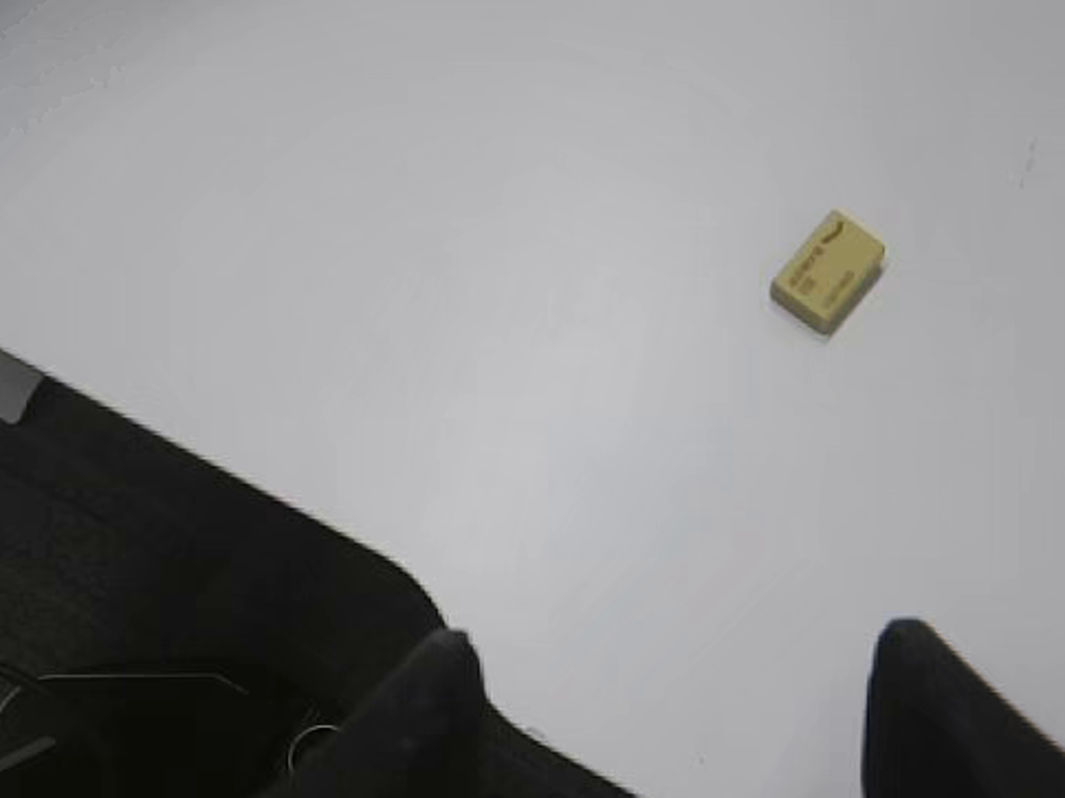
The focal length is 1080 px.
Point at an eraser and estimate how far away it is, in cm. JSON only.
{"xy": [837, 264], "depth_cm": 33.1}
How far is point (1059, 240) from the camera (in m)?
0.347
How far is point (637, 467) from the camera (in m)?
0.324
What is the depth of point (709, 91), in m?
0.360
